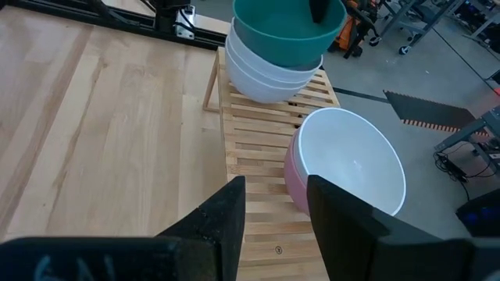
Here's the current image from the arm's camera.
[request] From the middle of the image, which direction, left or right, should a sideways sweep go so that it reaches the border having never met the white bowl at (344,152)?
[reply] left
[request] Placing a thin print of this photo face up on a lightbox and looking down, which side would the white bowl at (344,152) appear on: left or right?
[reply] right
